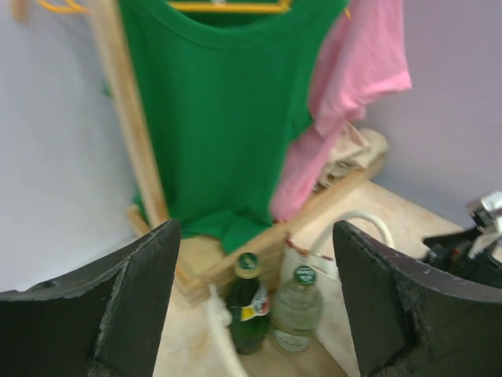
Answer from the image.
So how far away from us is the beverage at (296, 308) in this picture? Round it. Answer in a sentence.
The beverage at (296, 308) is at a depth of 15 in.

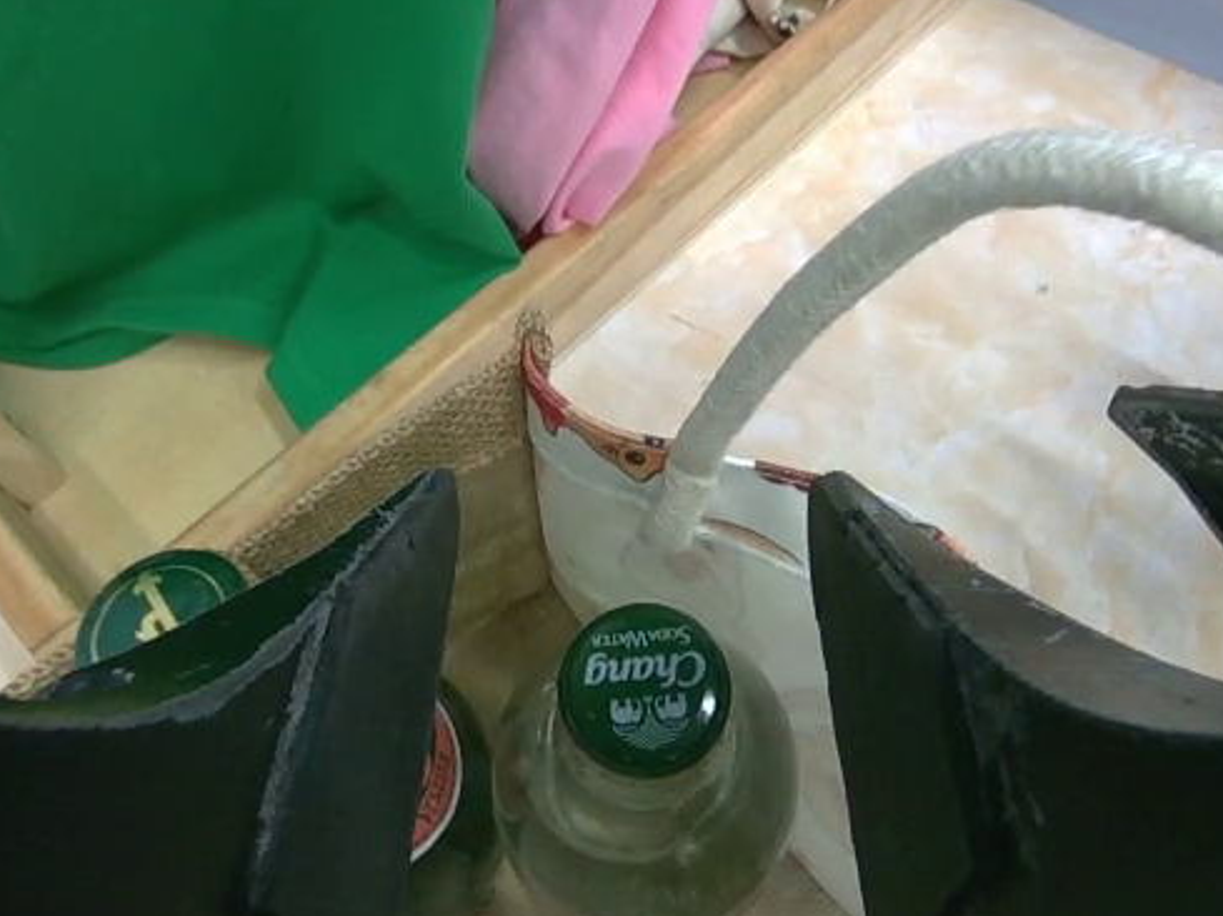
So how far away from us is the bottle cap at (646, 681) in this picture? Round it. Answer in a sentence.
The bottle cap at (646, 681) is at a depth of 6 in.

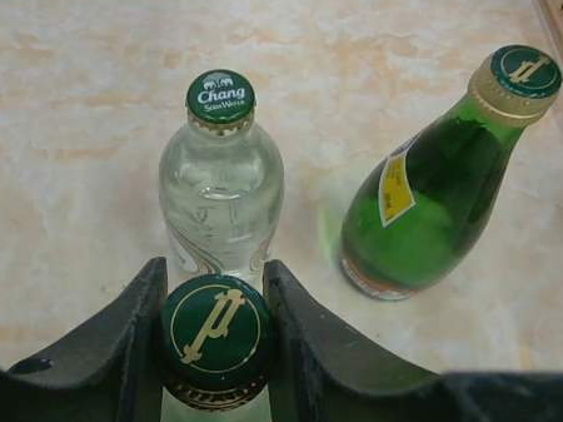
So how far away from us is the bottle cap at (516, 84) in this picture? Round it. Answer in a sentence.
The bottle cap at (516, 84) is at a depth of 7 in.

